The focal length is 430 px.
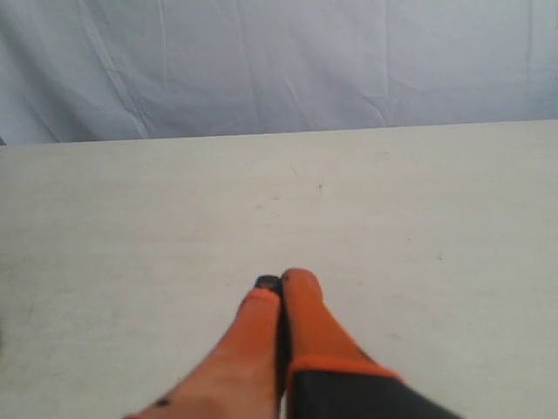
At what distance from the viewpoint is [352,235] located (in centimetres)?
37.4

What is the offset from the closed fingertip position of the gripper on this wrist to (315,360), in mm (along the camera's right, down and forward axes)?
(5, -4, -44)

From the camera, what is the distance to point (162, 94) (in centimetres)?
64.3

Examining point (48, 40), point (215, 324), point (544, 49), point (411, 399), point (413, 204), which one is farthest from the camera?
point (48, 40)

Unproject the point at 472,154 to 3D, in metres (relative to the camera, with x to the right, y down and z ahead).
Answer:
(0.205, -0.039, 0.457)

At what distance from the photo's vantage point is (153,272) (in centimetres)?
37.5

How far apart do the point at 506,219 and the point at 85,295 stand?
35.6 cm

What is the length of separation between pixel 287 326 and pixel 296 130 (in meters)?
0.542

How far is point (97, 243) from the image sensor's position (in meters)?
0.421

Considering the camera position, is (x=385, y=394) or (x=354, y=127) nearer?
(x=385, y=394)

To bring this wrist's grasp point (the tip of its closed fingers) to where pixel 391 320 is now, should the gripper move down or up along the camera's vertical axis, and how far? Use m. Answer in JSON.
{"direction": "down", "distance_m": 0.053}

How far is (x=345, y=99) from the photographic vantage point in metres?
0.584

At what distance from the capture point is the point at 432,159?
18.08 inches

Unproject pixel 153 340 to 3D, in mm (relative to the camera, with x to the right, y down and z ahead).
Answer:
(-90, 108, 314)

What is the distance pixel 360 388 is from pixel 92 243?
1.324 feet

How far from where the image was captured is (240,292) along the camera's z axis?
0.339m

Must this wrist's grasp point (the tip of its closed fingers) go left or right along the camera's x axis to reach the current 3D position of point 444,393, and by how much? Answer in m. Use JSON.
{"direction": "right", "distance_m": 0.091}

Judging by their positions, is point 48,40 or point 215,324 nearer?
point 215,324

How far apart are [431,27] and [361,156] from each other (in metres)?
0.180

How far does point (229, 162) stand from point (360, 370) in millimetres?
451

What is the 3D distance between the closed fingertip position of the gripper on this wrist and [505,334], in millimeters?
206

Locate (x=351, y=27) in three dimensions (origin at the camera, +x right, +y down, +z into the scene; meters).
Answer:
(0.090, -0.201, 0.531)

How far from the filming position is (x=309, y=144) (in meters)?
0.524

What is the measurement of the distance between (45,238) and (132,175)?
12.0 centimetres

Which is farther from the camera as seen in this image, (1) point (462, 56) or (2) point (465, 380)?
(1) point (462, 56)

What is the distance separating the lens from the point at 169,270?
0.374 m

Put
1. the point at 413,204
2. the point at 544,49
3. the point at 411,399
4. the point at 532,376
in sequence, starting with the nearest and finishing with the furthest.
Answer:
1. the point at 411,399
2. the point at 532,376
3. the point at 413,204
4. the point at 544,49
